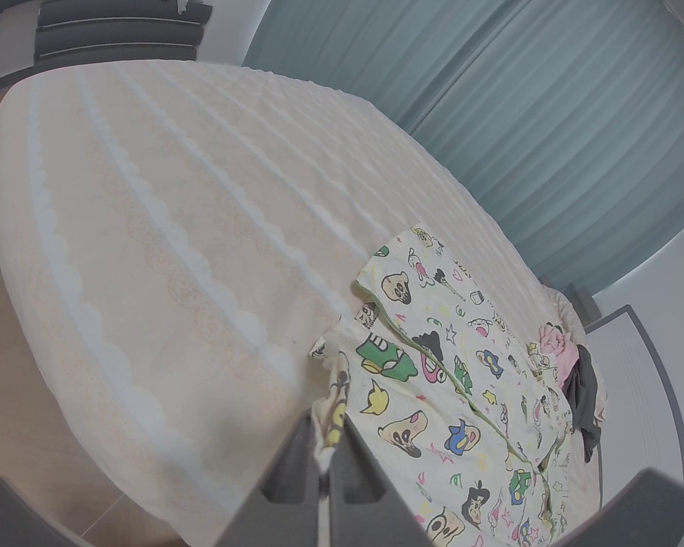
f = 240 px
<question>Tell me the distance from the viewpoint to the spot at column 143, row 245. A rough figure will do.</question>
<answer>About 5 in.</answer>
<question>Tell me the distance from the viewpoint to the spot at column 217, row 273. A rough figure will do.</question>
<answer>About 6 in.</answer>
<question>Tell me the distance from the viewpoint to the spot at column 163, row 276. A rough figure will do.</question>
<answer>About 5 in.</answer>
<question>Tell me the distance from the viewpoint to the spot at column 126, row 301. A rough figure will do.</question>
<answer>About 4 in.</answer>
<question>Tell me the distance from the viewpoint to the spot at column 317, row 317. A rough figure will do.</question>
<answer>About 7 in.</answer>
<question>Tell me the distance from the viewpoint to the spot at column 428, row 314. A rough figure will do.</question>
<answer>About 10 in.</answer>
